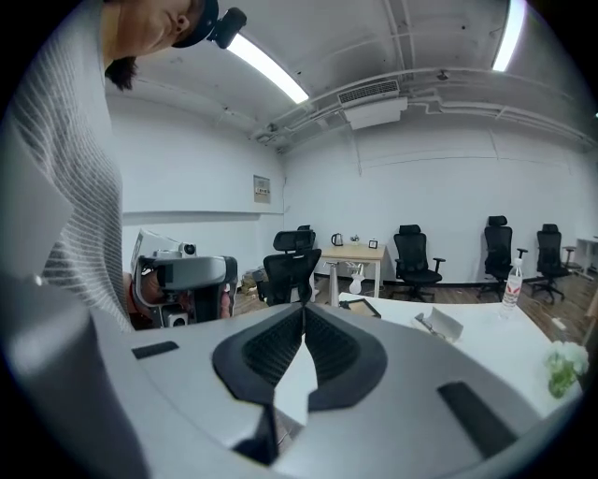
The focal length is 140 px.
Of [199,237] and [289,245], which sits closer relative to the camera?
[289,245]

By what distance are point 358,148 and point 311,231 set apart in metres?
2.22

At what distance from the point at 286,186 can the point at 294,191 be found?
0.955ft

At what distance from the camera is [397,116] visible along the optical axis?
1.65m

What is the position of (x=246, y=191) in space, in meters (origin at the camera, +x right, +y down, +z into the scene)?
(-1.090, -0.846, 2.543)

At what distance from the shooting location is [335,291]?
1.545ft

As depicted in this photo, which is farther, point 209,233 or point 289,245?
point 209,233

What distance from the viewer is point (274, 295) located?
127.9cm

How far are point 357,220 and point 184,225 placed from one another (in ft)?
9.35

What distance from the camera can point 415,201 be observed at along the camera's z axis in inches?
75.92

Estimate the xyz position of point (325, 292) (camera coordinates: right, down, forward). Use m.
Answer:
(0.391, 0.988, 2.336)

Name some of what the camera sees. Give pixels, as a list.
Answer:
- glasses case [438,325]

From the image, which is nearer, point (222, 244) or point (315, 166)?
point (222, 244)

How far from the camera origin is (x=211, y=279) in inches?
4.06

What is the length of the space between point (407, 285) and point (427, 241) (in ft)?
2.65

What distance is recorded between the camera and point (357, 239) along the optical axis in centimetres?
236.7

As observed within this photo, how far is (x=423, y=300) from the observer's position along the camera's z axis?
1424mm

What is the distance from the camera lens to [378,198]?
2.25m
